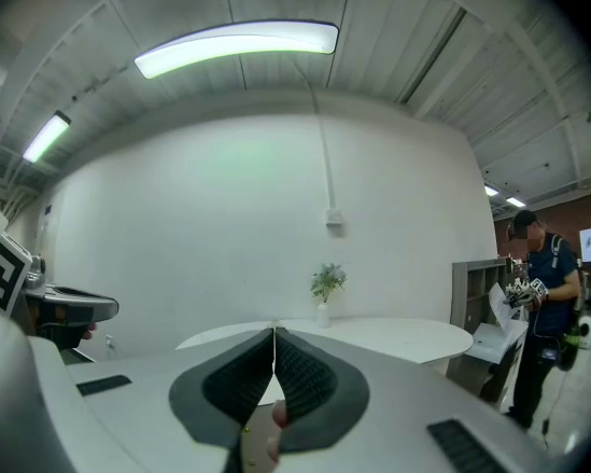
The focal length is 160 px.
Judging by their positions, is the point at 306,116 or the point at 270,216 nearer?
the point at 270,216

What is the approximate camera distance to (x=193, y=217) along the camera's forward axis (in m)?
0.886

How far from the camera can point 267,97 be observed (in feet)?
3.661

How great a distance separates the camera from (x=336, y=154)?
1.047 m

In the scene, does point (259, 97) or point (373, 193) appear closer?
point (373, 193)

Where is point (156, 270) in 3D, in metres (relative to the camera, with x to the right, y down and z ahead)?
(-0.873, 0.210, 0.800)

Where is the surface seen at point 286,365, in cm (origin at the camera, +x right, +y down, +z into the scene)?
(-0.4, 8.3, 8.7)

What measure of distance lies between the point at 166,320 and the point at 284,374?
3.655 feet

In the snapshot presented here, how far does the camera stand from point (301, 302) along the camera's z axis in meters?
0.853

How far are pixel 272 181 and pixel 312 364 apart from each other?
997 mm

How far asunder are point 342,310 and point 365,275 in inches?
9.60

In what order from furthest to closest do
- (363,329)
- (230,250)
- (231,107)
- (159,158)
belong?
(231,107) > (159,158) > (230,250) > (363,329)

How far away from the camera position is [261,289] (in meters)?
0.847

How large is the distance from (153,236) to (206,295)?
0.547m

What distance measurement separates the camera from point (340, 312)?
33.83 inches

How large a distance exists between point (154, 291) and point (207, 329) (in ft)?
1.415

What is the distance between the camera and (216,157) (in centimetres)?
97.3

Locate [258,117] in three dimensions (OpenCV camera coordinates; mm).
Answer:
(-253, -895, 1062)

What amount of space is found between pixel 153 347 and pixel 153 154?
144.3cm

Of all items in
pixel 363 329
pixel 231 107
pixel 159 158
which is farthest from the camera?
pixel 231 107

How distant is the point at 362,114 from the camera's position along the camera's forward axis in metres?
1.160

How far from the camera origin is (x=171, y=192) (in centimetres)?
90.2

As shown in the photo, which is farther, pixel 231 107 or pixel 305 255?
pixel 231 107
